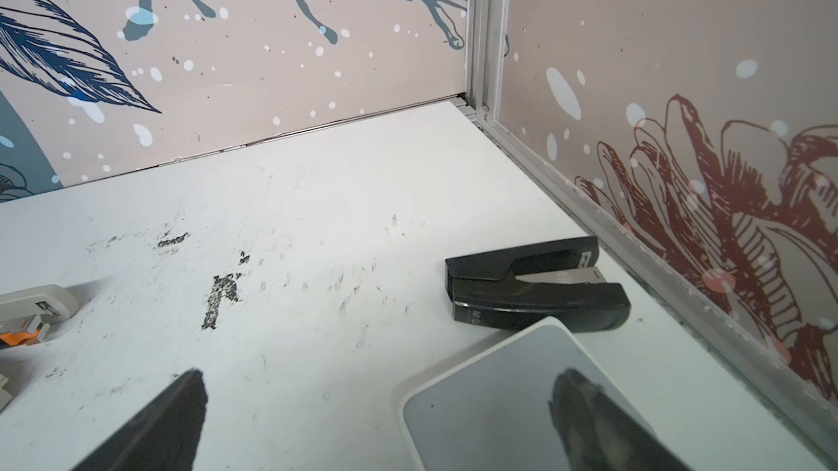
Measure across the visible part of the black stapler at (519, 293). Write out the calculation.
Actual size ≈ 9.4 cm
Edges: (451, 303), (605, 281)
Apparent size = √((605 − 451)² + (303 − 281)²) = 156 px
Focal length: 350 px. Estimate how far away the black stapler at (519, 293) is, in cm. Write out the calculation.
Depth = focal length × actual size ÷ apparent size = 350 × 9.4 ÷ 156 = 21.1 cm
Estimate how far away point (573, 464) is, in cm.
8.5
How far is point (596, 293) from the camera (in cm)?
20.6
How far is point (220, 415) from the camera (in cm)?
20.3
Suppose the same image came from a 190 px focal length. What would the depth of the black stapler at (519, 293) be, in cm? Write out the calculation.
Depth = focal length × actual size ÷ apparent size = 190 × 9.4 ÷ 156 = 11.4 cm
